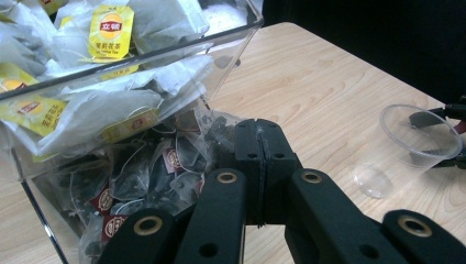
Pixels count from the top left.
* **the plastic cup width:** 7.2 cm
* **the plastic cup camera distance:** 25.0 cm
